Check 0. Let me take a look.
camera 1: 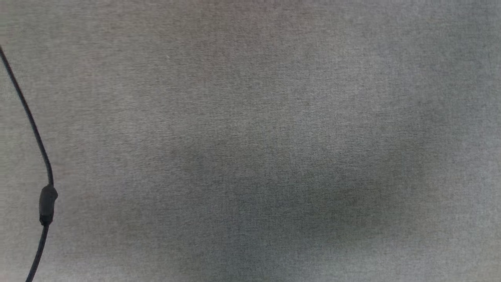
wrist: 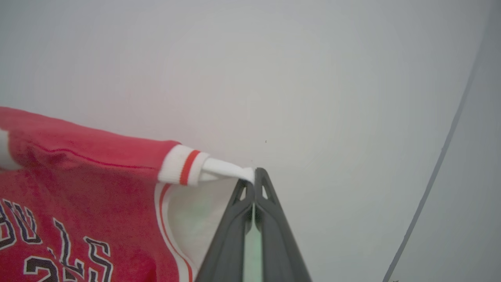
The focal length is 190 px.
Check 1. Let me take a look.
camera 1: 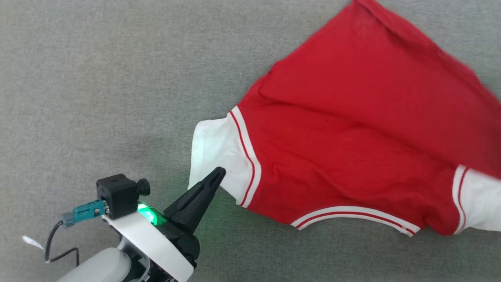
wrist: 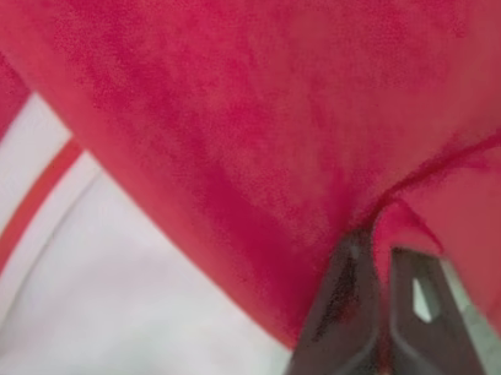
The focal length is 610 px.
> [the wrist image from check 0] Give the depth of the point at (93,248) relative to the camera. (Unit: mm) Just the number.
199
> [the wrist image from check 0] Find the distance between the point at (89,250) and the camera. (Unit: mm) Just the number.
200
